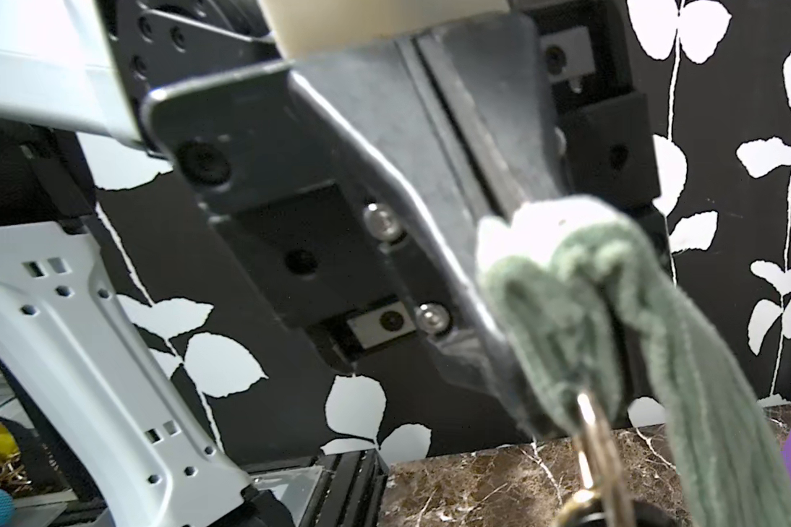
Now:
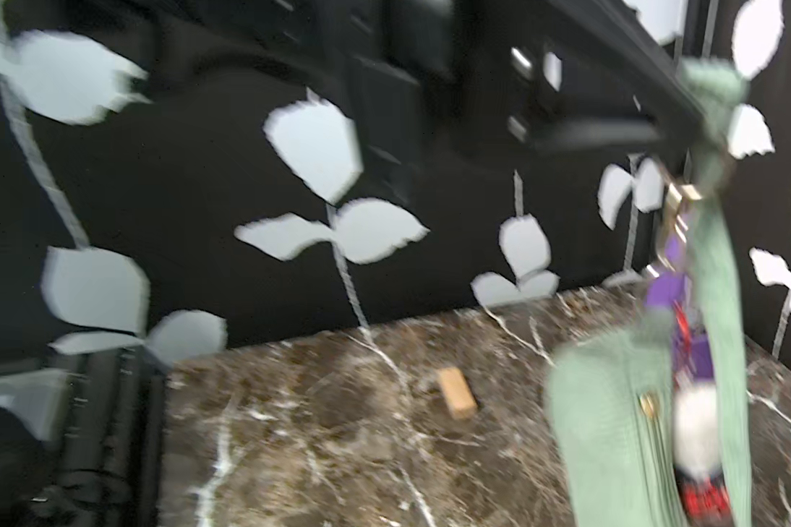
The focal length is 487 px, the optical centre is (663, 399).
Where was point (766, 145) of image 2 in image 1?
out of view
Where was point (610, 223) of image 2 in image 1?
[757, 351]
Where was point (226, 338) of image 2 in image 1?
[429, 446]
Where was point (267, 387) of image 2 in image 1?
[453, 492]
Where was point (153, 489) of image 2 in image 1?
out of view
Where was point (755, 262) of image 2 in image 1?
out of view
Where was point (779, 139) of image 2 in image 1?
out of view
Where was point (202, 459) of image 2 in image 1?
out of view
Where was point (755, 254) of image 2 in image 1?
out of view
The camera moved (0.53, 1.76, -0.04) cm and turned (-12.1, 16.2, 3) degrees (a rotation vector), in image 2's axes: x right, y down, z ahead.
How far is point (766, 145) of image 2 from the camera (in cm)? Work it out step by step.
Same point in image 1: out of view, so can't triangulate
Estimated depth ≈ 66.7 cm
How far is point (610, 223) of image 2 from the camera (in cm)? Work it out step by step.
Same point in image 1: (757, 351)
Lens distortion: small, but non-square pixels can throw off triangulation
Estimated depth ≈ 82.0 cm
